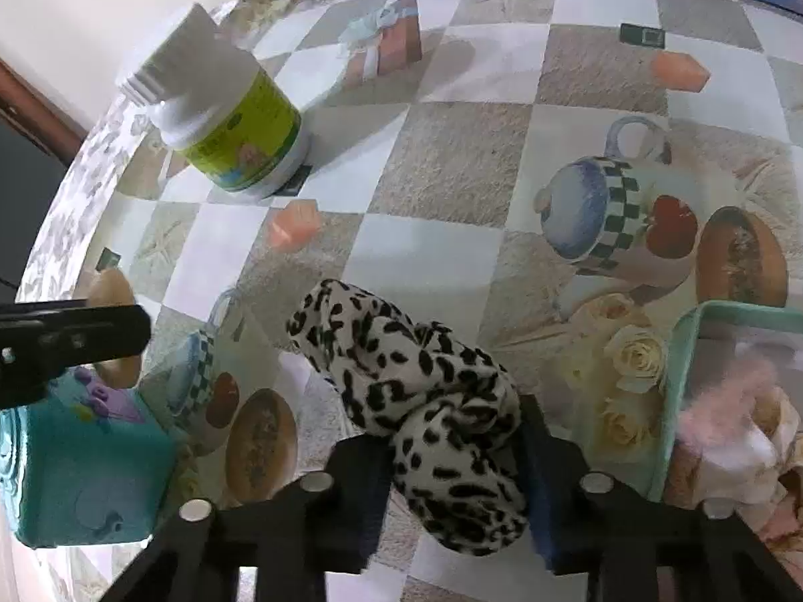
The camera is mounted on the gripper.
The black-and-white spotted cloth less wide than 7.7 centimetres?
Yep.
Tell me how far into the scene the black-and-white spotted cloth sits, measured from the camera. Round it. Write numbers in words.
Nine centimetres.
